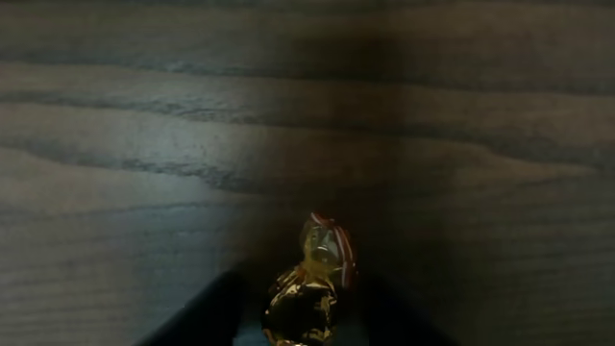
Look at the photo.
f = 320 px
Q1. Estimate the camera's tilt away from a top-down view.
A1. 7°

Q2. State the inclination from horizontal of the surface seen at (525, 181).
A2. 0°

